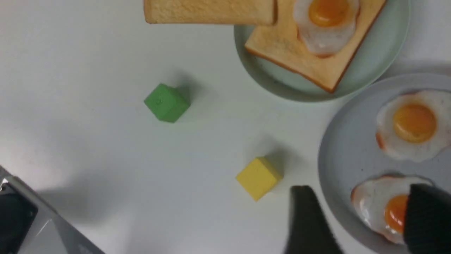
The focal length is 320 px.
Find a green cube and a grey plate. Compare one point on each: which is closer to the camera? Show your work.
Green cube: at (165, 101), depth ~ 38.8 cm
Grey plate: at (353, 161), depth ~ 34.4 cm
Comparison: 34.4 < 38.8
Closer: grey plate
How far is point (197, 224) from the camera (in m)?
0.399
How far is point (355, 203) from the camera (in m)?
0.338
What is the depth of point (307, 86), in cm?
36.5
